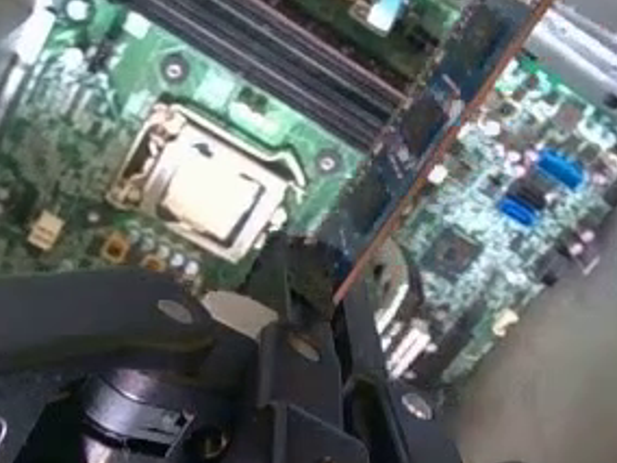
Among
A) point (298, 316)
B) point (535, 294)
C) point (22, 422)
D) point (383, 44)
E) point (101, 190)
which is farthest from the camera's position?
point (535, 294)

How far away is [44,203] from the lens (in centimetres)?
38.2

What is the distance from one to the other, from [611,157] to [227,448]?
308 mm

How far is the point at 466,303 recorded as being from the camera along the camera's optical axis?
0.41m

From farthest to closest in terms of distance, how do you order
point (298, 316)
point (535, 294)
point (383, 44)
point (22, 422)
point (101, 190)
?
point (535, 294) > point (101, 190) > point (383, 44) > point (298, 316) > point (22, 422)

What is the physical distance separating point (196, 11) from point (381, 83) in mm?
78

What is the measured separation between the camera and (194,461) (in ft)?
0.36

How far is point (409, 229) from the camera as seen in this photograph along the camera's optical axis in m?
0.39

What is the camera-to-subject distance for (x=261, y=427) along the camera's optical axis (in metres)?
0.10

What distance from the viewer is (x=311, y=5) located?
346mm

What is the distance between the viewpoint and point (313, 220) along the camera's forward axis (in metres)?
0.39

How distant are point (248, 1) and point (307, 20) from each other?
0.079ft

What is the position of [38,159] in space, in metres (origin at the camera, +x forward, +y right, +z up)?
(0.374, -0.117, 0.031)

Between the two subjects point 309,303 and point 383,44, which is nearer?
point 309,303

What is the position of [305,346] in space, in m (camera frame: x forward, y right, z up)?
(0.122, 0.000, -0.017)

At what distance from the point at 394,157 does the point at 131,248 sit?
0.833ft

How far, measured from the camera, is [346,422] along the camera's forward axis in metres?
0.12

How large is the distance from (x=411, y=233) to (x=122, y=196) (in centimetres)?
13.0

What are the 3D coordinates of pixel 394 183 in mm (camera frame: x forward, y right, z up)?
(152, 15, 8)

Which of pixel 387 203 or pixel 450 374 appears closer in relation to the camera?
pixel 387 203

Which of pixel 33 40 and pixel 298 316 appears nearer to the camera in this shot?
pixel 298 316

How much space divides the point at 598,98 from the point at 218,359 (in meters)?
0.31

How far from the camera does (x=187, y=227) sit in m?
0.38
